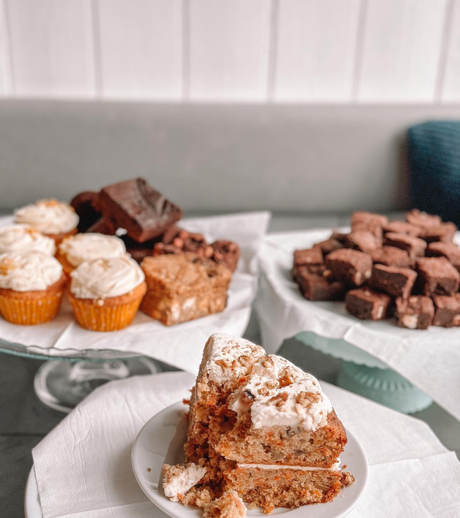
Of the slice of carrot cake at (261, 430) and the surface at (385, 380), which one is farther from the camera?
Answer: The surface at (385, 380).
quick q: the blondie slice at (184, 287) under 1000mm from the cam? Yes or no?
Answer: Yes.
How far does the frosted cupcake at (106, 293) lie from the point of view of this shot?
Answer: About 679mm.
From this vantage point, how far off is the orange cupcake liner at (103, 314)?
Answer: About 675mm.
